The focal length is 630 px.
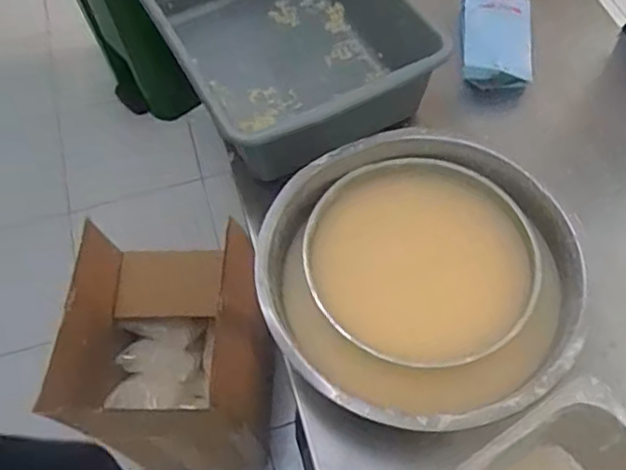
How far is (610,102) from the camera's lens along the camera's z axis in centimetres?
93.8

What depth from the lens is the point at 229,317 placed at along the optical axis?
4.360 ft

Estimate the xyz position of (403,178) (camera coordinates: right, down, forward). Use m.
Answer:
(0.117, -0.072, 0.802)

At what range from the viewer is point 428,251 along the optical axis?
0.79 metres

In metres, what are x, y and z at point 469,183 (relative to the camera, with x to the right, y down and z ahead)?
(0.199, -0.066, 0.789)

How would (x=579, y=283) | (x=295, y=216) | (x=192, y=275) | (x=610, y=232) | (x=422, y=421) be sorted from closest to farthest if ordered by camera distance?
(x=422, y=421) < (x=579, y=283) < (x=295, y=216) < (x=610, y=232) < (x=192, y=275)

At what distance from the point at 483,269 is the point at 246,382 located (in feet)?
2.48

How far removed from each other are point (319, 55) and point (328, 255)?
41.4 centimetres

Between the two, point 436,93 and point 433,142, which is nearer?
point 433,142

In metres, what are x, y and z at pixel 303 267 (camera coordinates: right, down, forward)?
(-0.012, 0.039, 0.764)

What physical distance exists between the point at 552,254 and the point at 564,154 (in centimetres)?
26.8

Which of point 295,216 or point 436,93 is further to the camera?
point 436,93

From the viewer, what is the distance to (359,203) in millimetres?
805

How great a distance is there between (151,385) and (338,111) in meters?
0.76

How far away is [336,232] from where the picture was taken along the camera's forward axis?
0.80m

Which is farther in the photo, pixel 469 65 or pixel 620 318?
pixel 469 65

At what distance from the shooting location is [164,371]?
4.306 ft

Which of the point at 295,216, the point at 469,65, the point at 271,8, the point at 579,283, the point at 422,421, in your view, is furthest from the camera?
the point at 271,8

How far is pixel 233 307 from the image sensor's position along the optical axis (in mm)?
1321

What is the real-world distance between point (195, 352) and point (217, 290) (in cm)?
16.3

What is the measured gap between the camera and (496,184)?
0.78 metres

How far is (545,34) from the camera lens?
127.6 centimetres

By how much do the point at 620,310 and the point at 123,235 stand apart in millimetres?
1559
